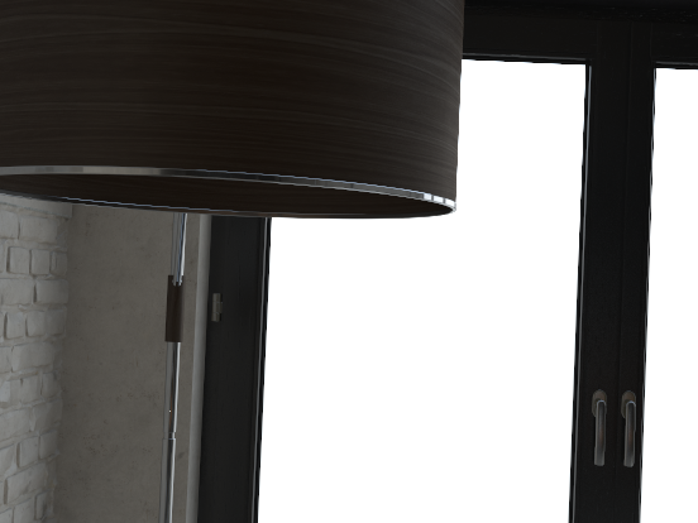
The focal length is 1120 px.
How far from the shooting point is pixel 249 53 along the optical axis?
3.48 feet

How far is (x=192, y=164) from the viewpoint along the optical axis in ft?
3.45

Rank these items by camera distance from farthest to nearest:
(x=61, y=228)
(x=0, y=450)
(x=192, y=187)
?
1. (x=61, y=228)
2. (x=0, y=450)
3. (x=192, y=187)

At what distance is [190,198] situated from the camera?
5.23 ft

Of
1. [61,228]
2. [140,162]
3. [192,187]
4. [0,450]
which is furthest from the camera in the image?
[61,228]

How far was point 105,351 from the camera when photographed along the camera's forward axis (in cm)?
303

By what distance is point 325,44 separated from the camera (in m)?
1.08

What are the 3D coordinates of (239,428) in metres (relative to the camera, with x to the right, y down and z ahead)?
(-0.30, 0.46, 3.13)

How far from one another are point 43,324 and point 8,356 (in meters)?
0.23

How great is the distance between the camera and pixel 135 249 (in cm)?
303

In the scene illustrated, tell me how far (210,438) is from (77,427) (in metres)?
0.35

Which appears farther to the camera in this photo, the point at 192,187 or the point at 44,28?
the point at 192,187

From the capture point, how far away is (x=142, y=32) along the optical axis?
1.06 m

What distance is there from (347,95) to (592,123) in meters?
2.11

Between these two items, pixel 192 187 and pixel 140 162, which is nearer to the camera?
pixel 140 162

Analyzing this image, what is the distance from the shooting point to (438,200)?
1.20 metres

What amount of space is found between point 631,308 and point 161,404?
1299mm

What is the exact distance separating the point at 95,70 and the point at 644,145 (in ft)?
7.42

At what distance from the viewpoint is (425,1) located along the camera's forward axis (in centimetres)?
117

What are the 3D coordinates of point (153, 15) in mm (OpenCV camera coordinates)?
(-179, -227, 1057)

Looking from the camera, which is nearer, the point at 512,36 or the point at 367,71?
the point at 367,71

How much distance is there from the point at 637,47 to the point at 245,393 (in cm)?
146

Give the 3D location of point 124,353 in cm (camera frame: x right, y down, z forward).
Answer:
(-59, 24, 303)
